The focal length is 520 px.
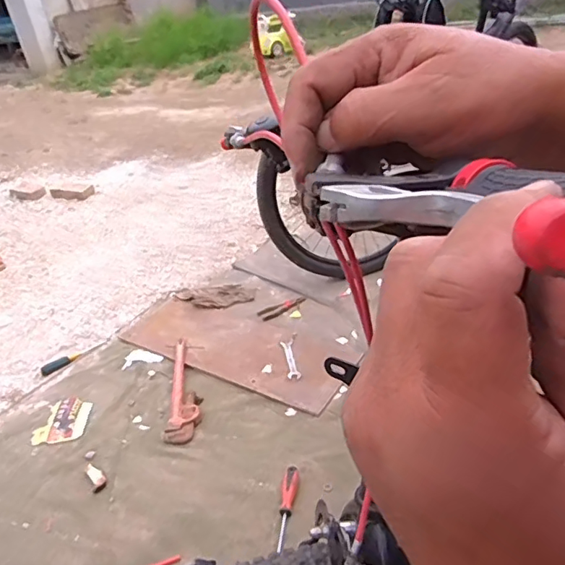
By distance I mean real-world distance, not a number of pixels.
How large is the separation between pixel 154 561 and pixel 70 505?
0.25m

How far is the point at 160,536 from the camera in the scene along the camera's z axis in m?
1.06

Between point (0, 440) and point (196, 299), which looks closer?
point (0, 440)

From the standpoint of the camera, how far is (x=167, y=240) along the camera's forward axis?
2.29 m

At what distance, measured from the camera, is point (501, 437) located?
0.386ft

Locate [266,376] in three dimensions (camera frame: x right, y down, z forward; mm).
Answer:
(-44, 258, 1415)

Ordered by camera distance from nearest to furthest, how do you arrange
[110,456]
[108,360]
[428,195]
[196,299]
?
[428,195] → [110,456] → [108,360] → [196,299]

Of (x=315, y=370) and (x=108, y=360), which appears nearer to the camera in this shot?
(x=315, y=370)

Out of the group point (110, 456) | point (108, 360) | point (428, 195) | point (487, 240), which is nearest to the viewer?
point (487, 240)

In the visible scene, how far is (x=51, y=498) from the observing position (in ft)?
3.78

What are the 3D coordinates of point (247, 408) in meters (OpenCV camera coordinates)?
(-0.090, 0.325, 1.333)

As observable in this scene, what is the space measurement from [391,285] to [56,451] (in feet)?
4.36

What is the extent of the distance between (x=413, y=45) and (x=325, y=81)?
0.04m

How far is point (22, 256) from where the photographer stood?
232.1 centimetres

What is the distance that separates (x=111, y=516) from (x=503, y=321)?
118.4 cm

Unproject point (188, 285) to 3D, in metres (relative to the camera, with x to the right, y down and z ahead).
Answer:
(-0.350, 0.012, 1.937)

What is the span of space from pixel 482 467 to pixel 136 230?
241.5cm

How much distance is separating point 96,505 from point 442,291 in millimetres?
1209

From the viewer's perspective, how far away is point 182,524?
1068 millimetres

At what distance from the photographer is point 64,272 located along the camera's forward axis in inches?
83.91

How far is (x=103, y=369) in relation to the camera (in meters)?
1.53

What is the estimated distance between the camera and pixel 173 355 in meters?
1.55
